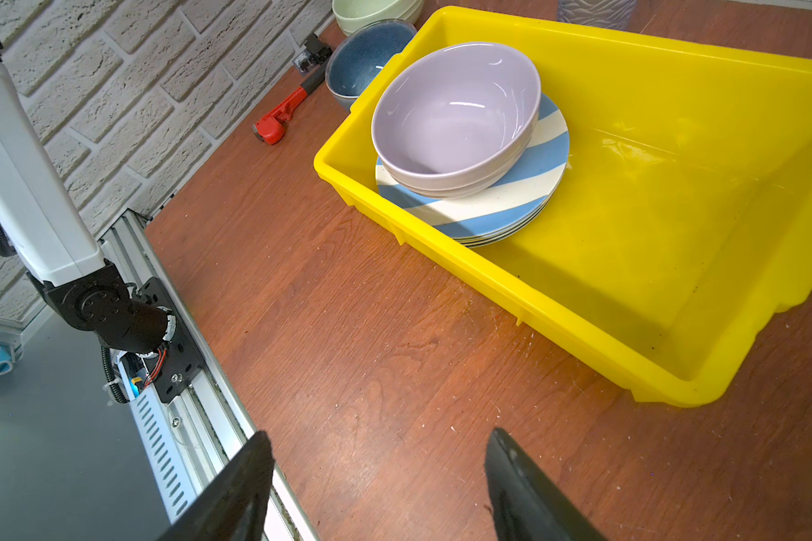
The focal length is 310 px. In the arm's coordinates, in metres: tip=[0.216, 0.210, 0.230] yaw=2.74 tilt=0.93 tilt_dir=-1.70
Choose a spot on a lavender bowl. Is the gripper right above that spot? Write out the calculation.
Lavender bowl: pixel (455, 114)
Going straight down, the gripper lands at: (458, 425)
Gap right in the image: about 0.035 m
Gap up in the image: about 0.292 m
Image right, in the arm's axes = (cos(yaw), sin(yaw)) = (cos(2.74), sin(2.74)) = (-0.920, 0.391)
Image up, in the arm's axes = (-sin(yaw), cos(yaw)) = (-0.391, -0.920)
Move = gap right * image right + gap up * image up = 0.035 * (-0.920, 0.391) + 0.292 * (-0.391, -0.920) = (-0.146, -0.255) m
Goal = tip + move = (0.216, 0.210) + (-0.146, -0.255) = (0.070, -0.045) m
Length of the move = sqrt((-0.146)^2 + (-0.255)^2) = 0.294 m
Lined up (within 0.02 m)? 0.294 >= 0.02, so no
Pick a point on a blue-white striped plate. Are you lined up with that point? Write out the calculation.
Blue-white striped plate: pixel (483, 217)
Going straight down, the gripper lands at: (458, 425)
Gap right in the image: about 0.048 m
Gap up in the image: about 0.176 m
Image right, in the arm's axes = (cos(yaw), sin(yaw)) = (cos(2.74), sin(2.74)) = (-0.920, 0.391)
Image up, in the arm's axes = (-sin(yaw), cos(yaw)) = (-0.391, -0.920)
Move = gap right * image right + gap up * image up = 0.048 * (-0.920, 0.391) + 0.176 * (-0.391, -0.920) = (-0.113, -0.143) m
Goal = tip + move = (0.216, 0.210) + (-0.113, -0.143) = (0.103, 0.067) m
Length of the move = sqrt((-0.113)^2 + (-0.143)^2) = 0.182 m
Lined up (within 0.02 m)? 0.182 >= 0.02, so no
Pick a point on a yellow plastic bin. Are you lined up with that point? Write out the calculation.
Yellow plastic bin: pixel (682, 237)
Going straight down, the gripper lands at: (458, 425)
Gap right in the image: about 0.216 m
Gap up in the image: about 0.146 m
Image right, in the arm's axes = (cos(yaw), sin(yaw)) = (cos(2.74), sin(2.74)) = (-0.920, 0.391)
Image up, in the arm's axes = (-sin(yaw), cos(yaw)) = (-0.391, -0.920)
Move = gap right * image right + gap up * image up = 0.216 * (-0.920, 0.391) + 0.146 * (-0.391, -0.920) = (-0.256, -0.050) m
Goal = tip + move = (0.216, 0.210) + (-0.256, -0.050) = (-0.040, 0.160) m
Length of the move = sqrt((-0.256)^2 + (-0.050)^2) = 0.261 m
Lined up (within 0.02 m)? 0.261 >= 0.02, so no
